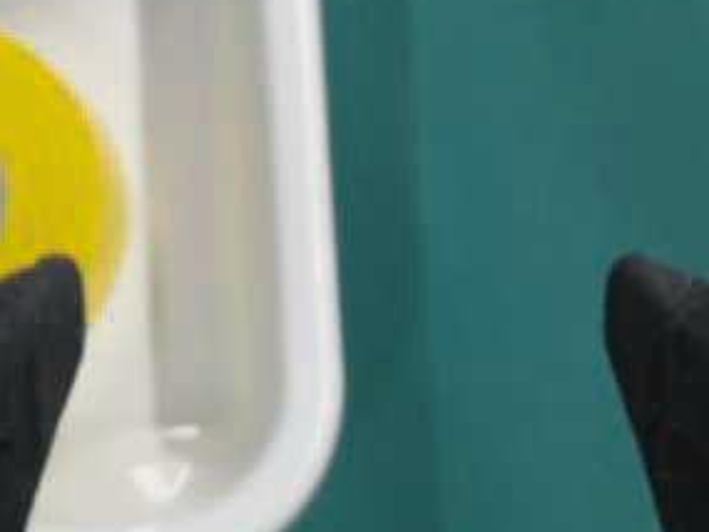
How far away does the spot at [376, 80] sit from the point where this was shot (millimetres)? It's roughly 308 mm from the lens.
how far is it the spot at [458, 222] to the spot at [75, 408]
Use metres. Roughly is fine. Approximately 0.08 m.
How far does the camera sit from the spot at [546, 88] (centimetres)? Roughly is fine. Estimated at 30 cm.
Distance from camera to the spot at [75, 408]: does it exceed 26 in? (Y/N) N
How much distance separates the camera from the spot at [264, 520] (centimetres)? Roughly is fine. Roughly 26 cm.
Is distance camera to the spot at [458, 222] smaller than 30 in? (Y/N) Y
